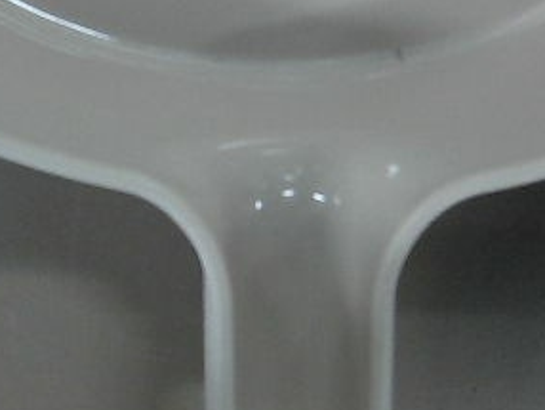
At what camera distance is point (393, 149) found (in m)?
0.163

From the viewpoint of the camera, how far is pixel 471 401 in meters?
0.223

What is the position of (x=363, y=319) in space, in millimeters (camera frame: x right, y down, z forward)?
(16, 20, 157)

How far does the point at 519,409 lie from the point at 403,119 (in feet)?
0.301

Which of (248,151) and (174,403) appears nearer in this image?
(248,151)

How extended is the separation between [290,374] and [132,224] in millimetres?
67

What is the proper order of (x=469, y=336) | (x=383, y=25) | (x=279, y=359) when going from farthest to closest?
(x=469, y=336)
(x=383, y=25)
(x=279, y=359)

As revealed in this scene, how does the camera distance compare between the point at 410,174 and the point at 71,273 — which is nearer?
the point at 410,174

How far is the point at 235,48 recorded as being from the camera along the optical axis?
0.194 metres

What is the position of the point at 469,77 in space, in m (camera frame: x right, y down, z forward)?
(0.040, -0.026, 0.186)

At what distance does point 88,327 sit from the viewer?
214 mm

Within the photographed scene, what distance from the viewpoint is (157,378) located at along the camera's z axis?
0.218 m

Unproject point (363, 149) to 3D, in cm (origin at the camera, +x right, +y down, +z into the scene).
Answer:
(1.6, -1.0, 16.3)

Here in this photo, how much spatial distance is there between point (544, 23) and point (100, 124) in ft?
0.313

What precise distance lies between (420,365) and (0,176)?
11.0cm

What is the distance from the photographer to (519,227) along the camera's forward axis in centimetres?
21.2

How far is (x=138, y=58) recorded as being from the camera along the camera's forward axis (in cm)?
19.2

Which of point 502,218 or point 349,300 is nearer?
point 349,300

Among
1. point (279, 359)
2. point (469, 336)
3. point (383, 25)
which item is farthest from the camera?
point (469, 336)

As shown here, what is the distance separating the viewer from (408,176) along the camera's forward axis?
0.524ft

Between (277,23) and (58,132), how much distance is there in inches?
2.31

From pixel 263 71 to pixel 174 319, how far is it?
0.064 metres

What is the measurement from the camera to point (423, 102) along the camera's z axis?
18.1 centimetres
